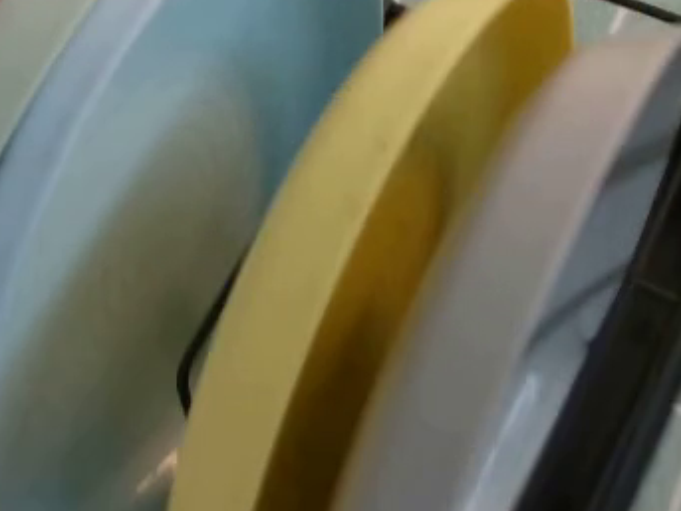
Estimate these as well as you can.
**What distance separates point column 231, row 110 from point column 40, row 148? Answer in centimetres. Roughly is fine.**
9 centimetres.

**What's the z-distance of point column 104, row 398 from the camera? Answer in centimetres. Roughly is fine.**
31 centimetres.

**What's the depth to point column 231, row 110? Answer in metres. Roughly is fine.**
0.32 metres.

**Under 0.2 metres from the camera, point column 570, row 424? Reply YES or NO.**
NO.

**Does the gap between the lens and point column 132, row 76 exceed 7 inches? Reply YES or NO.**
YES.

